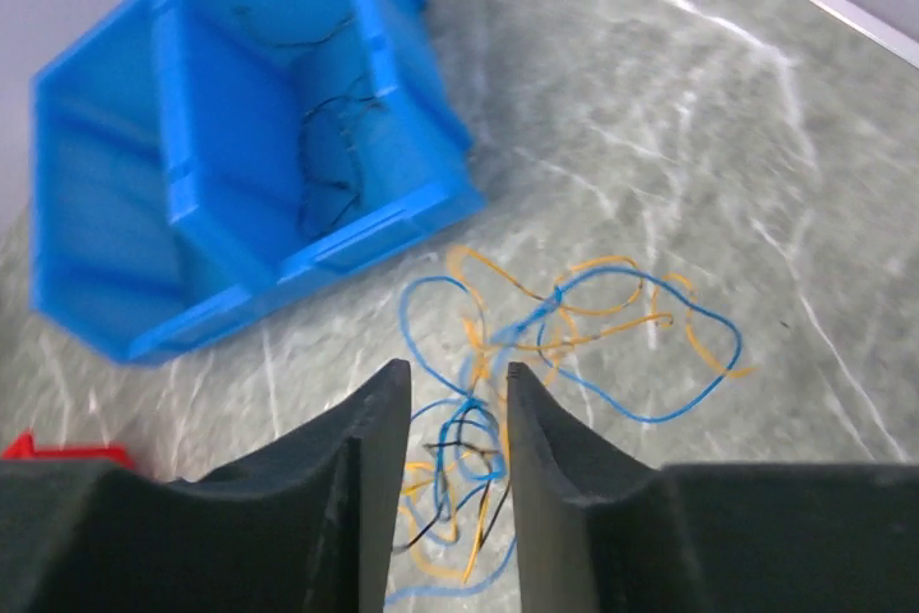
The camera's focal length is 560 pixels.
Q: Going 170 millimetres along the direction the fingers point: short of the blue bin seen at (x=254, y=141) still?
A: Yep
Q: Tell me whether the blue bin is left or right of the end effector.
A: Pretty sure it's left.
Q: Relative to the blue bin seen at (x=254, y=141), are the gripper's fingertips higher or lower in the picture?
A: In the picture, the gripper's fingertips appear lower than the blue bin seen at (x=254, y=141).
